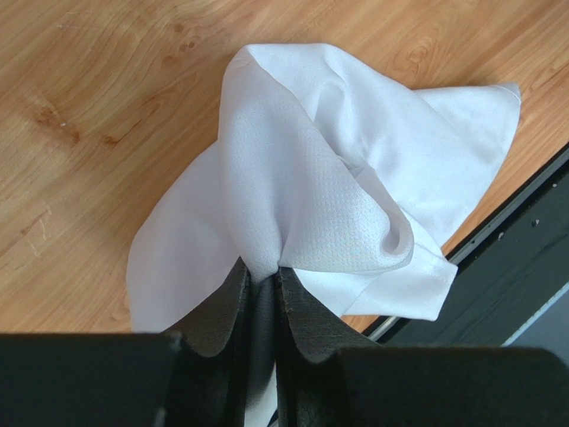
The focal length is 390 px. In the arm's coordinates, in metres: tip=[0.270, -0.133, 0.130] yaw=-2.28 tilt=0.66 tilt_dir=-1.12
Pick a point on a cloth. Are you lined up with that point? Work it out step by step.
Cloth: pixel (338, 181)
Where the gripper would land, going straight down: (212, 197)
Gap right in the picture: about 0.023 m
Gap up in the picture: about 0.035 m
Picture right, in the arm's axes = (cos(yaw), sin(yaw)) = (cos(-2.28), sin(-2.28)) = (-0.651, -0.759)
Picture up, in the arm's axes = (-sin(yaw), cos(yaw)) = (0.759, -0.651)
Move = gap right * picture right + gap up * picture up = 0.023 * (-0.651, -0.759) + 0.035 * (0.759, -0.651) = (0.012, -0.040) m
New position = tip + move = (0.270, -0.133) + (0.012, -0.040) = (0.282, -0.173) m
Length of the move = sqrt(0.012^2 + (-0.040)^2) = 0.042 m
Lined up (within 0.02 m)? 0.042 >= 0.02, so no
